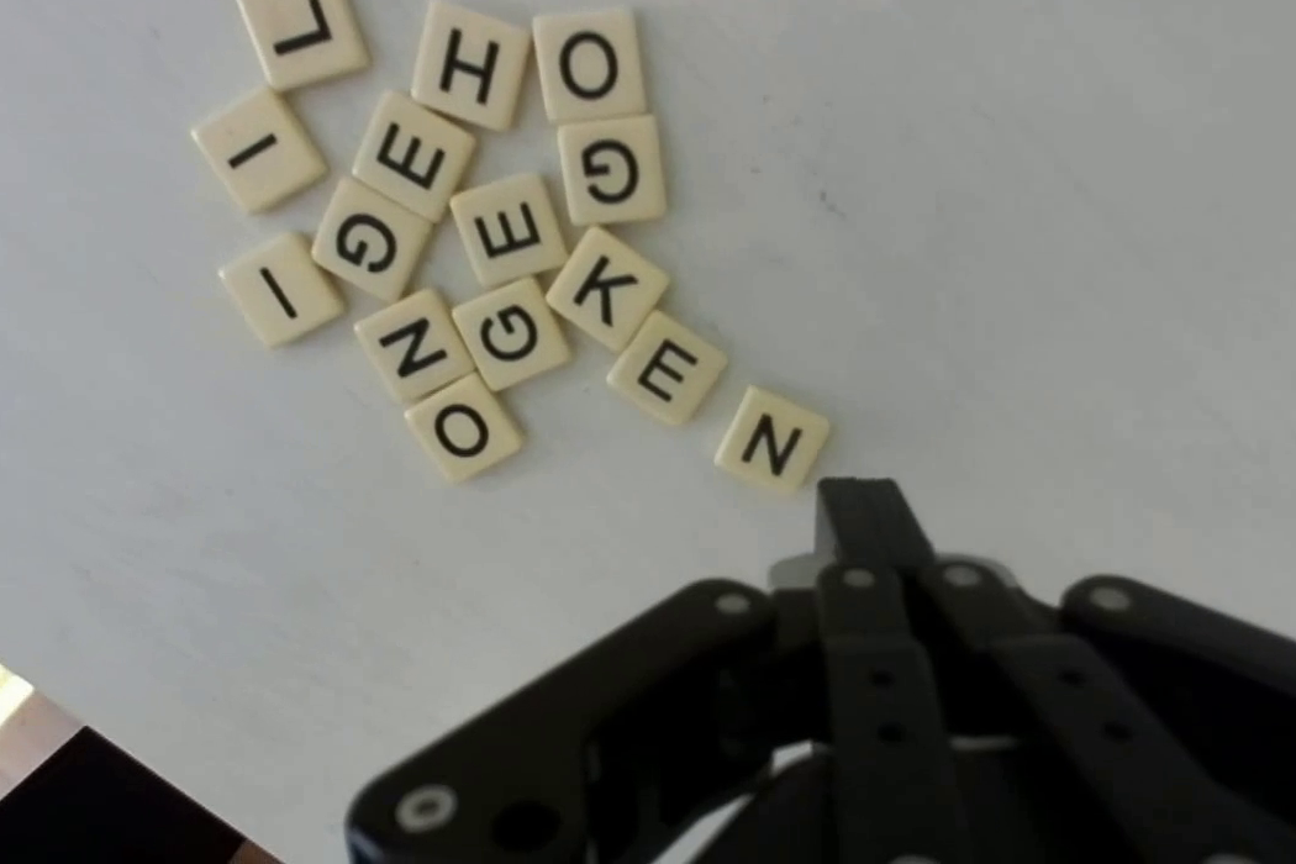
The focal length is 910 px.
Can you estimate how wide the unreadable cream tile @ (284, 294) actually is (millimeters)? ~18mm.
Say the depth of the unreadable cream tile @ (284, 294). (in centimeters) ~18.4cm.
